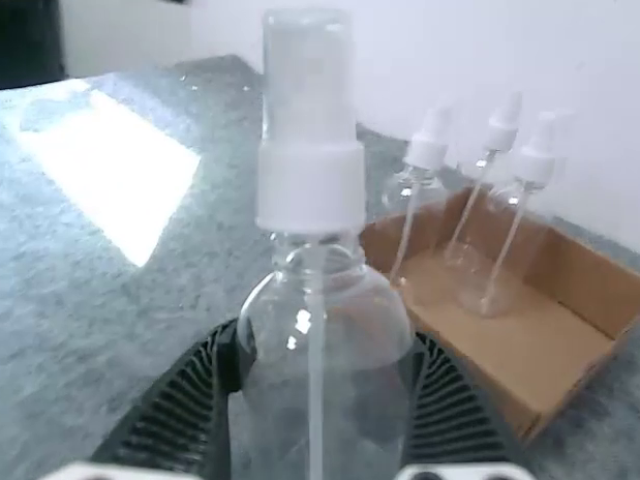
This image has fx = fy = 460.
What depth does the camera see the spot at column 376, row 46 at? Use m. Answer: About 0.566 m
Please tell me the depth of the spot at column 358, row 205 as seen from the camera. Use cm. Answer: About 10.0 cm
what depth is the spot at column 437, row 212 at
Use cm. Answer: About 30.5 cm
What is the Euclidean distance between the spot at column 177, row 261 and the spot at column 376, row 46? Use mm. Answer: About 366 mm
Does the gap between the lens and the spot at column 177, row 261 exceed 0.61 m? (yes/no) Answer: No
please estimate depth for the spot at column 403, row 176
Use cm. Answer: About 30.1 cm
